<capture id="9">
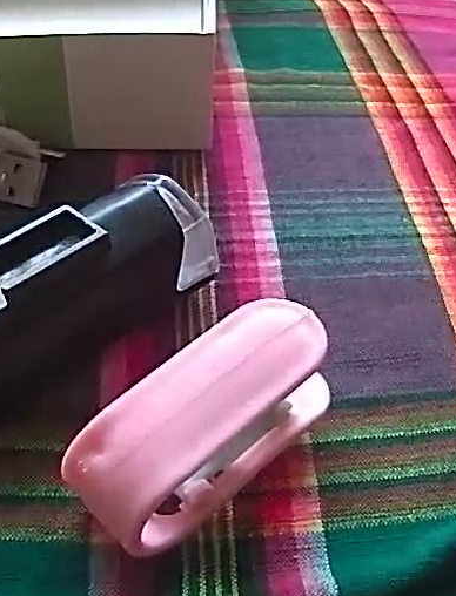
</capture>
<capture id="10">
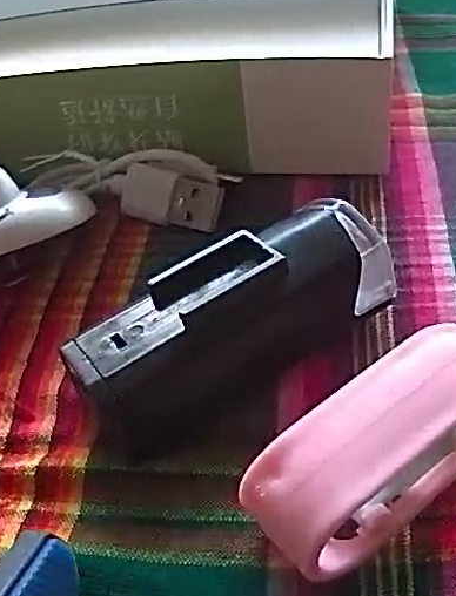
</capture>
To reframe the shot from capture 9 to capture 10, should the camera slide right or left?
left
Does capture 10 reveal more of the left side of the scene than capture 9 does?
yes
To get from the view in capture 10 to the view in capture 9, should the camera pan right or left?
right
